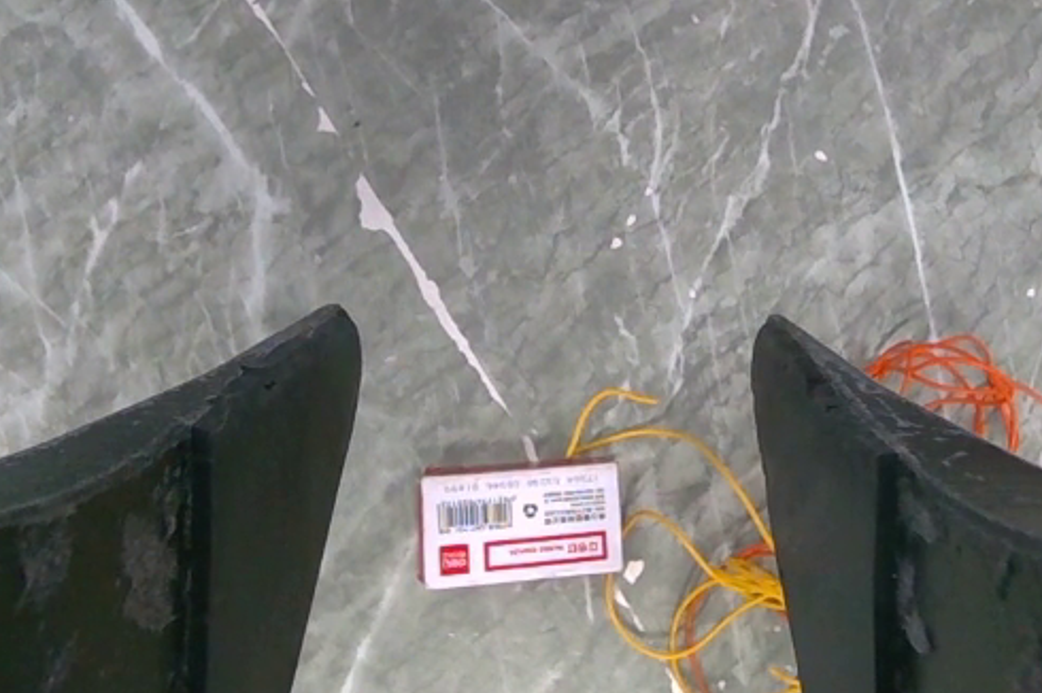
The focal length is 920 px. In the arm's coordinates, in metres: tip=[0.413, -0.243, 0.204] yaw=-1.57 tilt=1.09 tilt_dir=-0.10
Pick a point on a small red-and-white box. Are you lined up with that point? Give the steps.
Small red-and-white box: pixel (522, 524)
Going straight down, the gripper lands at: (475, 366)
Offset right in the picture ≈ 0.017 m
Offset up in the picture ≈ -0.054 m
Picture right, in the arm's axes = (cos(yaw), sin(yaw)) = (cos(-1.57), sin(-1.57)) = (0.001, -1.000)
Picture up, in the arm's axes = (-sin(yaw), cos(yaw)) = (1.000, 0.001)
Move = offset right · picture right + offset up · picture up = 0.017 · (0.001, -1.000) + (-0.054) · (1.000, 0.001) = (-0.054, -0.017) m
Target = tip + move = (0.413, -0.243) + (-0.054, -0.017) = (0.359, -0.260) m
Length of the move = √((-0.054)² + (-0.017)²) = 0.057 m
Lined up (within 0.02 m)? 0.057 ≥ 0.02, so no
